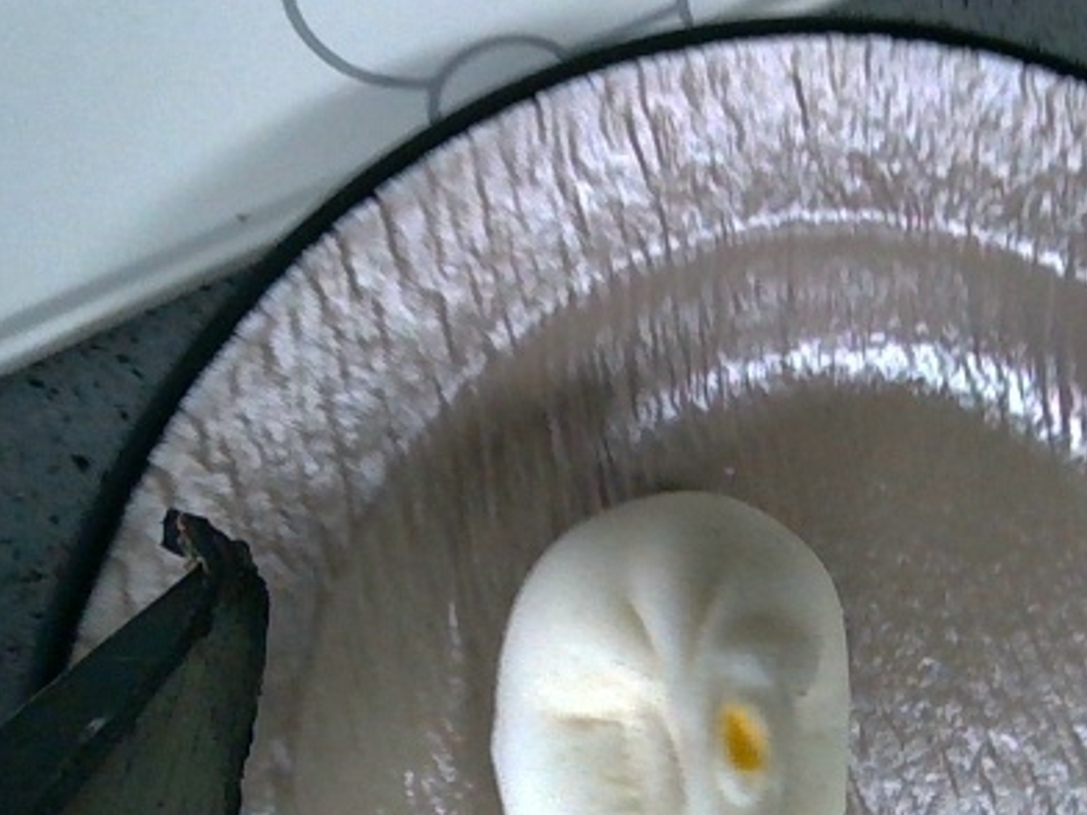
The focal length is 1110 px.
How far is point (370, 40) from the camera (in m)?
0.207
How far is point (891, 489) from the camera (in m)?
0.175
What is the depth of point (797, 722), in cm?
13.7
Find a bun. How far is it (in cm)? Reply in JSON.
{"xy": [672, 727], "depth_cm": 13.2}
